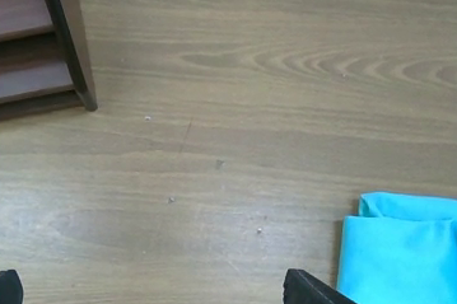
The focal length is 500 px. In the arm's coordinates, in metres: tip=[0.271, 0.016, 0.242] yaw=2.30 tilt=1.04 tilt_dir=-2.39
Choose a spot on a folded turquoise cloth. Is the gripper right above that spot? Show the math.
Folded turquoise cloth: at (453, 277)
Where the gripper would land: (173, 294)
Gap right in the image ≈ 0.195 m
Gap up in the image ≈ 0.008 m
Image right, in the arm's axes = (cos(yaw), sin(yaw)) = (cos(2.30), sin(2.30)) = (-0.666, 0.746)
Image up, in the arm's axes = (-sin(yaw), cos(yaw)) = (-0.746, -0.666)
Move = gap right × image right + gap up × image up = 0.195 × (-0.666, 0.746) + 0.008 × (-0.746, -0.666) = (-0.136, 0.140) m
New position = tip + move = (0.271, 0.016) + (-0.136, 0.140) = (0.135, 0.156) m
Distance to move = √((-0.136)² + 0.140²) = 0.195 m
Lined up (within 0.02 m)? 0.195 ≥ 0.02, so no
